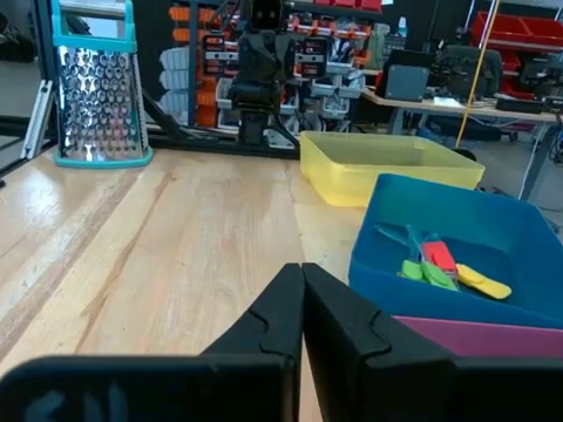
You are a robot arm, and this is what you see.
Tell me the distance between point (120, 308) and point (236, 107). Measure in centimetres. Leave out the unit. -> 47.9
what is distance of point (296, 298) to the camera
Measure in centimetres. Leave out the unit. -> 8.1
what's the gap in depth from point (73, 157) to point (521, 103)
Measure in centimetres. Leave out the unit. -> 180.3
